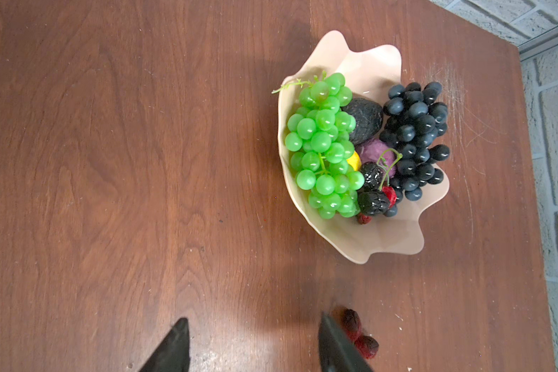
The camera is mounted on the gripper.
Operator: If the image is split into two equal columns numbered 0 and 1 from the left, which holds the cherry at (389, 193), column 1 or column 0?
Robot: column 1
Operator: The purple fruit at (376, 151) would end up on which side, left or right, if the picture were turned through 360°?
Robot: right
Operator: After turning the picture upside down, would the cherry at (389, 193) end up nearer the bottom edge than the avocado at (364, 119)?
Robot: no
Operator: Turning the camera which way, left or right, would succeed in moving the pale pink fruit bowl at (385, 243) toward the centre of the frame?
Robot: right
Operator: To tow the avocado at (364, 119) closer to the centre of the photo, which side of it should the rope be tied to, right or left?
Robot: left
